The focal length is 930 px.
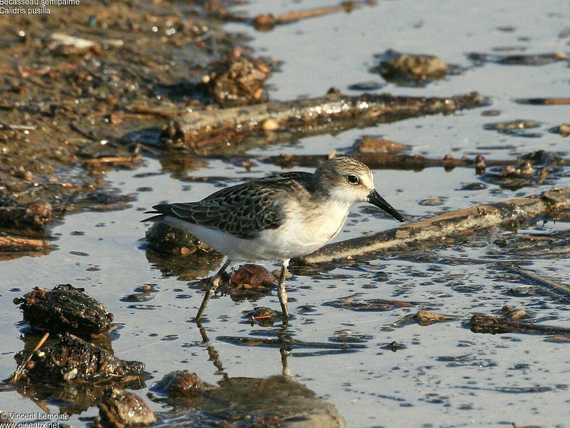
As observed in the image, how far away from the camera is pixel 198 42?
564 inches

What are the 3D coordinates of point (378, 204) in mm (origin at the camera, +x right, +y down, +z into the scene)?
(777, -78, 7804)

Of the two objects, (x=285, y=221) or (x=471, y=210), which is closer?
(x=285, y=221)

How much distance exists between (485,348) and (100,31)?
894 centimetres

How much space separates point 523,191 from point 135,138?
179 inches

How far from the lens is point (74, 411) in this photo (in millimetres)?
5763

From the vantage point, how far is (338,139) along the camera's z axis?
1147cm

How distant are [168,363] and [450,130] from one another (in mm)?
6245

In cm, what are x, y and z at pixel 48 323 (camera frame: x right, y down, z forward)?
(-175, 81, 690)

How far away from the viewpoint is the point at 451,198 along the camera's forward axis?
9.63 metres

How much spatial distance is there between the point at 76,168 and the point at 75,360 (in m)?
4.48

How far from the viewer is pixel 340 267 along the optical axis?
8.16 metres

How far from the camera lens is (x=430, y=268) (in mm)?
8054

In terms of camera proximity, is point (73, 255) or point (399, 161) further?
point (399, 161)

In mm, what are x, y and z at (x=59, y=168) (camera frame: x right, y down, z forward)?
(-2445, -488, 10134)

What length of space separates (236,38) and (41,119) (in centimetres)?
492

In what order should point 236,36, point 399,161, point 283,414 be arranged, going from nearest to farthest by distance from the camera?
point 283,414 < point 399,161 < point 236,36

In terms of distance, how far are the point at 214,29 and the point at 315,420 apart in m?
10.4

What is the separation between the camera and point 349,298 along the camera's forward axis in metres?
7.45

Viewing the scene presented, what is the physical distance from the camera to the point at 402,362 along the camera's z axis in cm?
635

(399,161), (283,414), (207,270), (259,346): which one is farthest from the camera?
(399,161)

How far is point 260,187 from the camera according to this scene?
7.64m

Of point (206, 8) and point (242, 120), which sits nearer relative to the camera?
point (242, 120)
